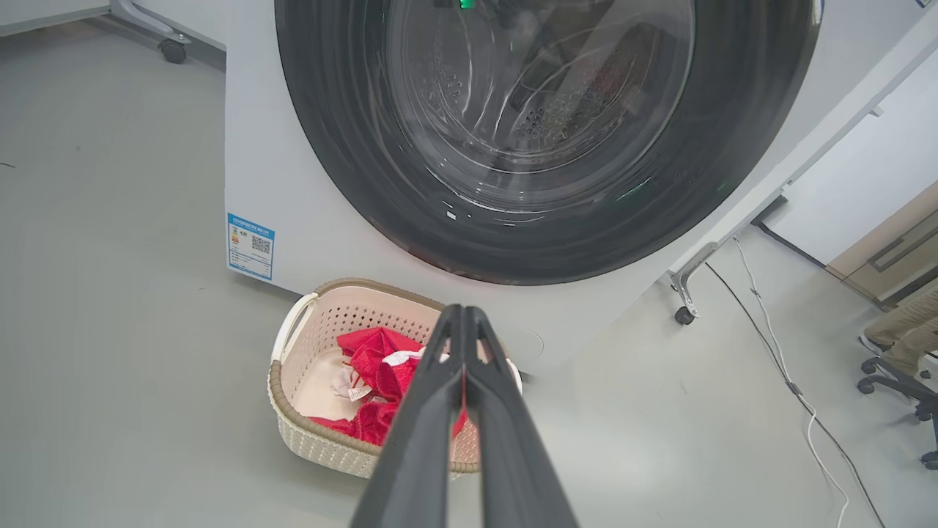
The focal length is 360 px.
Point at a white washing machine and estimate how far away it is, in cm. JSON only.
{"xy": [486, 147], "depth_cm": 41.7}
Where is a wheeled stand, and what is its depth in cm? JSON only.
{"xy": [685, 316], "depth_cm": 110.6}
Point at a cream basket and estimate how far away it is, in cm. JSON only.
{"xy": [349, 305], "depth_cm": 49.3}
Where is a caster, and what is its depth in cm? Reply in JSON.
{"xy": [174, 52], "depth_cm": 90.5}
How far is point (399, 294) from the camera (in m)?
0.499
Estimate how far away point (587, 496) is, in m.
0.562
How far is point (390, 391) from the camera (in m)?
0.436
